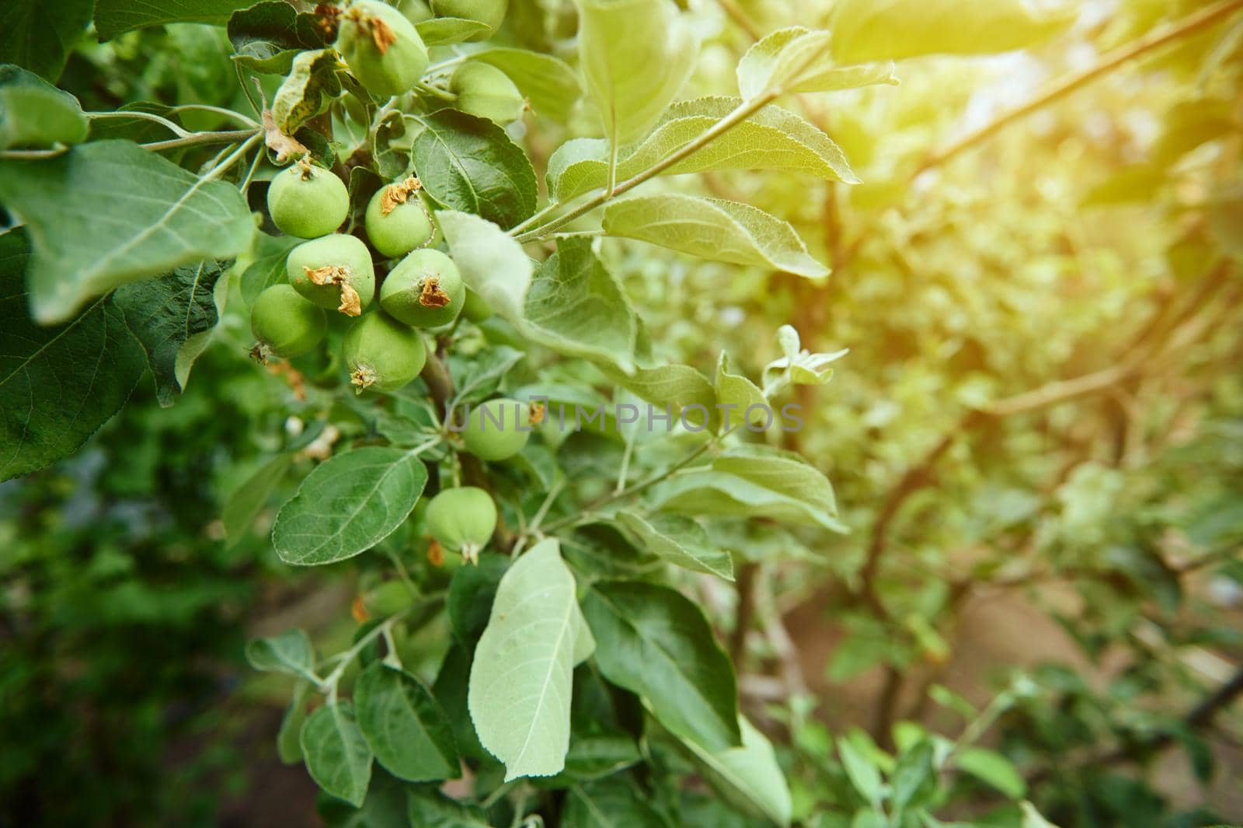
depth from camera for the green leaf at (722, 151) 7.2 in
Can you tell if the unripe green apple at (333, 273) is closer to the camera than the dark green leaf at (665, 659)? yep
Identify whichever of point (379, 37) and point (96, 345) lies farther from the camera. point (96, 345)
